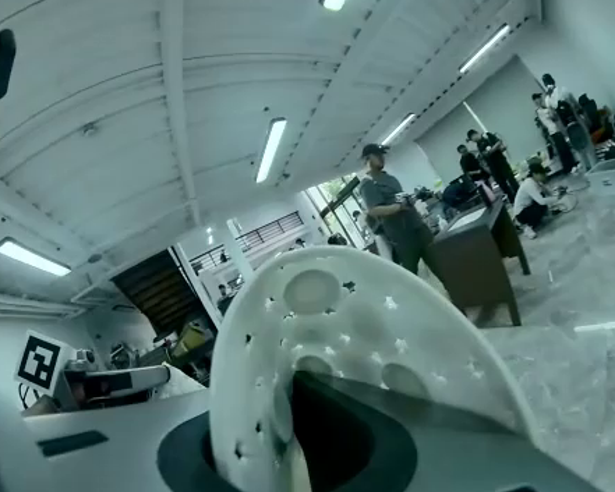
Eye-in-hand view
Depth reading at the spot at pixel <294, 101>? (Unit: m) A rough figure will do.

2.5

What distance separates the spot at pixel <248, 130> from the camera? (Unit: m) A rough figure will do.

2.6

Give an estimate of the distance between the spot at pixel <179, 358> and the spot at pixel <294, 101>. (Unit: m) A rough figure will do.

4.0

How far is the spot at pixel <120, 184> from me, looking through this camera? (Unit: m) A rough figure will do.

1.9

depth of the spot at pixel <218, 258>
(Unit: m) A rough figure will do.

4.2

The spot at pixel <470, 283> is how far from the camera? (Unit: m) A rough figure will do.

1.3

